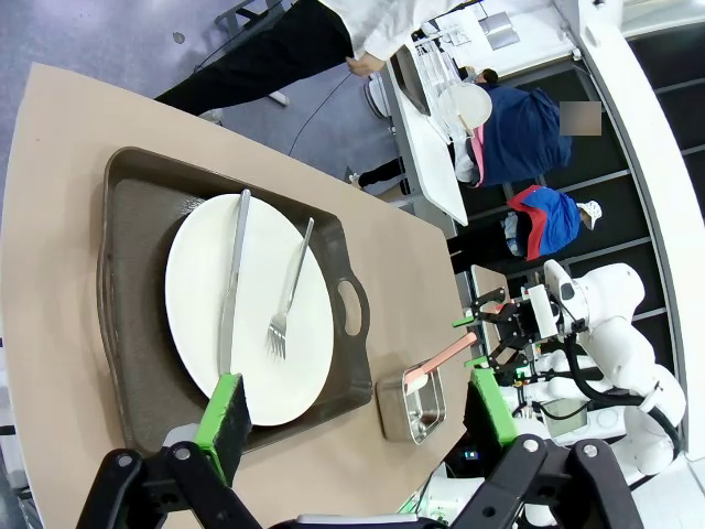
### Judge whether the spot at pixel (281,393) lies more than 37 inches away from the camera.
no

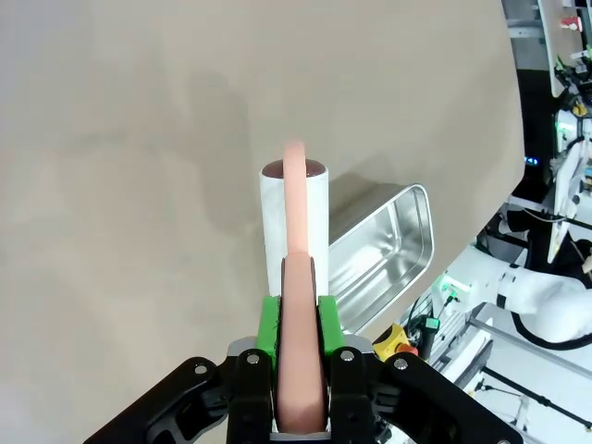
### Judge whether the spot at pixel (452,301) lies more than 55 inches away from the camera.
no

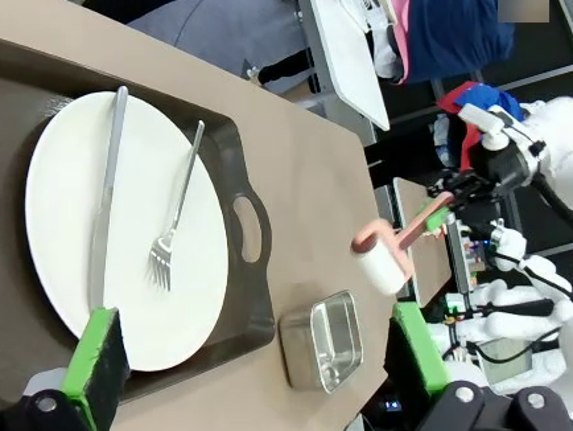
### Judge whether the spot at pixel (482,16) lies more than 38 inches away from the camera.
yes

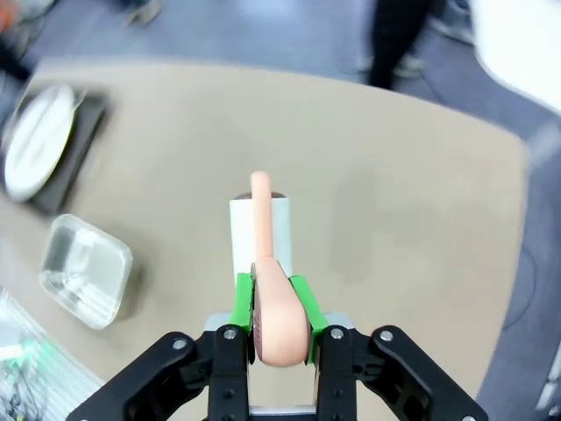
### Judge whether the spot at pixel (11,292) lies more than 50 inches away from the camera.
no

